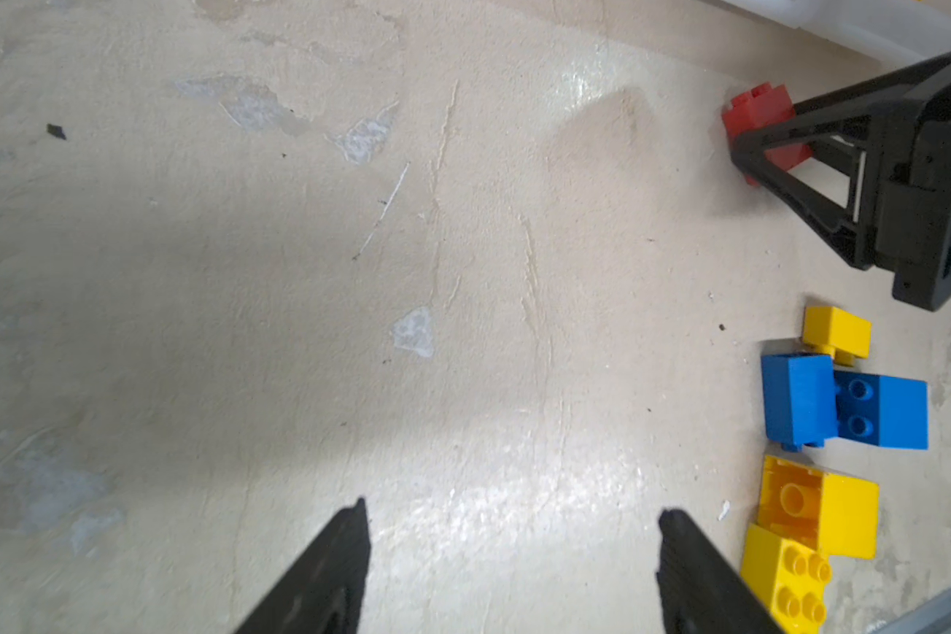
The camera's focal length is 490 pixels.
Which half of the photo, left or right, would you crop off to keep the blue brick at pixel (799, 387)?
Left.
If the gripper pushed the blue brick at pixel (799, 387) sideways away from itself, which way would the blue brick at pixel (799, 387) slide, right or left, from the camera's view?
Right.
